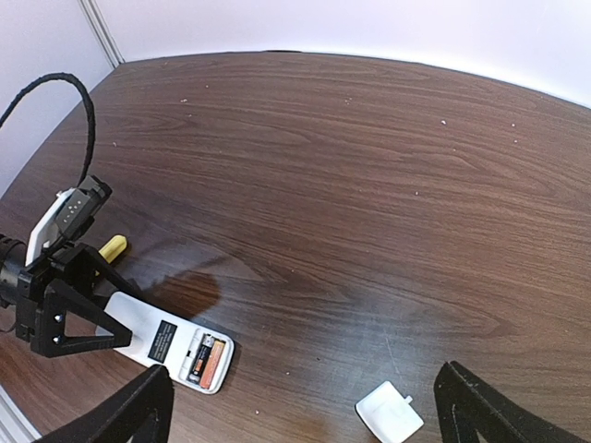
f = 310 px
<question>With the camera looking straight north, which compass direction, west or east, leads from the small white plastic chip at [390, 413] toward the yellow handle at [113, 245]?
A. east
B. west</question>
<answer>B</answer>
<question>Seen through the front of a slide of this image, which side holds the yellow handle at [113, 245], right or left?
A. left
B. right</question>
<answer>A</answer>
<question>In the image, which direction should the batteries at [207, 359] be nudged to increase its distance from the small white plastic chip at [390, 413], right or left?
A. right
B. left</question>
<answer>B</answer>
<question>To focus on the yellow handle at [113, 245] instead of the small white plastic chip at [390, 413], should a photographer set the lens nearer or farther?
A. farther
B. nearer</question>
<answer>A</answer>
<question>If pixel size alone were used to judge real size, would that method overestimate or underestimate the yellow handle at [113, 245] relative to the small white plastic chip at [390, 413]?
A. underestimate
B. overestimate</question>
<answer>A</answer>
